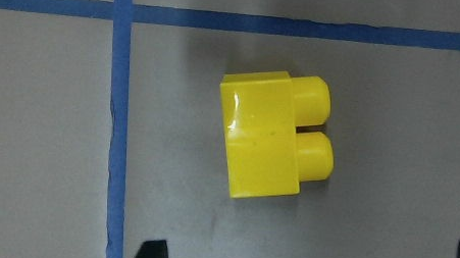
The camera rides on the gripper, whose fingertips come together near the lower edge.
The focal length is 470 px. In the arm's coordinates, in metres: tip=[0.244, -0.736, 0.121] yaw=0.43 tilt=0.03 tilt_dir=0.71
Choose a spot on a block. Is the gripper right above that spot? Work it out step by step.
Block: pixel (271, 149)
Spot straight below the gripper: (298, 170)
Offset right in the image: about -0.014 m
Offset up in the image: about 0.012 m
Image right, in the arm's axes = (cos(yaw), sin(yaw)) = (cos(0.43), sin(0.43)) = (0.909, 0.417)
Image up, in the arm's axes = (-sin(yaw), cos(yaw)) = (-0.417, 0.909)
Move = offset right * image right + offset up * image up = -0.014 * (0.909, 0.417) + 0.012 * (-0.417, 0.909) = (-0.018, 0.005) m
Target = tip + move = (0.244, -0.736) + (-0.018, 0.005) = (0.226, -0.731) m
Length of the move = sqrt((-0.018)^2 + 0.005^2) = 0.019 m
Lined up (within 0.02 m)? 0.019 < 0.02, so yes
